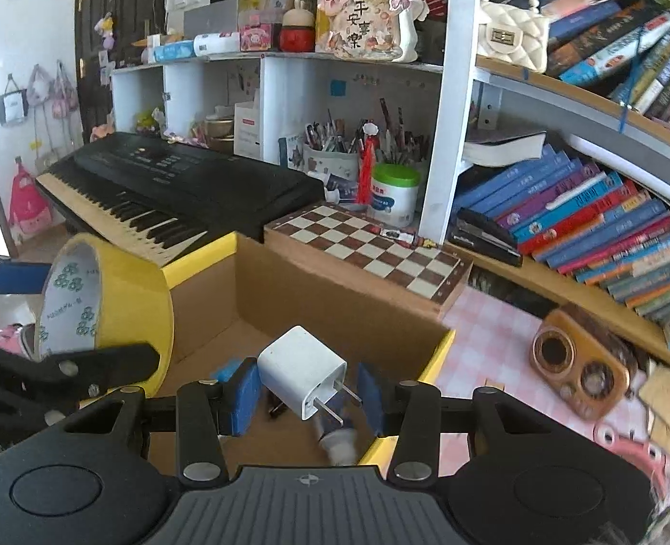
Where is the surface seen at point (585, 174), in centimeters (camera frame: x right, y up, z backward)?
(38.4, 15.0, -43.5)

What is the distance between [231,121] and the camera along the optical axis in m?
0.888

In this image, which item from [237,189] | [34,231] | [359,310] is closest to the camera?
[359,310]

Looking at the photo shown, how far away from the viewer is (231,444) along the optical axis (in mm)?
281

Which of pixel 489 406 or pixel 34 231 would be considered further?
pixel 34 231

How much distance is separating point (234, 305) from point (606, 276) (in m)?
0.570

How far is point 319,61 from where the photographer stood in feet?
2.501

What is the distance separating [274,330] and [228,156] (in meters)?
0.506

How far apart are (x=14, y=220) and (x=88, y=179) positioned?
5.333 feet

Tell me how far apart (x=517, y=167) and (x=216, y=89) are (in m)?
0.920

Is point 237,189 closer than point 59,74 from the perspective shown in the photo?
Yes

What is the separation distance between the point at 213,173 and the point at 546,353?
0.659 metres

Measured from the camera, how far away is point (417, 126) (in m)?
0.738

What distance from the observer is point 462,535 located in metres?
0.041

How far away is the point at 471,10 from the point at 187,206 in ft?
1.820

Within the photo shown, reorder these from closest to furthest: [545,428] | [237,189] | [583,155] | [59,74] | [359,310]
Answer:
[545,428]
[359,310]
[583,155]
[237,189]
[59,74]

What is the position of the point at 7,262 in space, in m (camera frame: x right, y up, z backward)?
(-0.175, 0.007, -0.134)

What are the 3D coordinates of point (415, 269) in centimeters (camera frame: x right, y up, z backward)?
(10.7, 0.5, -46.9)

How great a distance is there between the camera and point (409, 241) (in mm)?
527

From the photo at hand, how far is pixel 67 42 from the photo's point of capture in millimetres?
1438

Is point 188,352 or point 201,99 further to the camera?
point 201,99

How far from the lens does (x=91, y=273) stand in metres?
0.171

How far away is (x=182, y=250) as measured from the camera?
51.5cm
